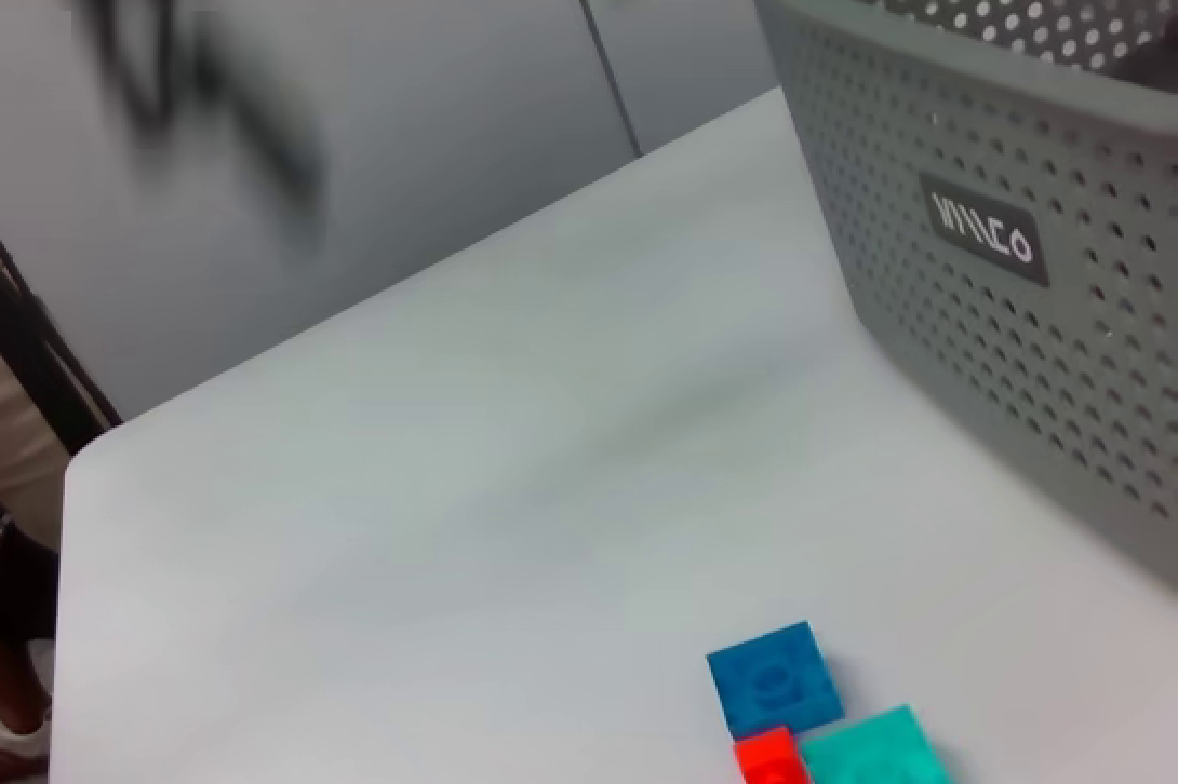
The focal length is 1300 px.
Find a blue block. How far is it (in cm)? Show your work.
Location: (772, 681)
Edge pixels: (722, 703), (827, 668)
Apparent span = √((827 - 722)² + (703 - 668)²) = 111 px
Physical span ≈ 3.1 cm
Depth = focal length · physical span / apparent span = 1300 · 3.1 / 111 = 36.3 cm
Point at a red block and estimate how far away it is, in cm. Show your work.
Location: (772, 767)
Edge pixels: (746, 778), (801, 758)
Apparent span = √((801 - 746)² + (778 - 758)²) = 59 px
Physical span ≈ 1.5 cm
Depth = focal length · physical span / apparent span = 1300 · 1.5 / 59 = 33.1 cm
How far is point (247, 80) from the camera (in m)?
0.80
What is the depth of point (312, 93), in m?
0.81
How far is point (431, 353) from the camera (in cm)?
65.7
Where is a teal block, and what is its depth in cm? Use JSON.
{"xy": [878, 774], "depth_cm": 33.8}
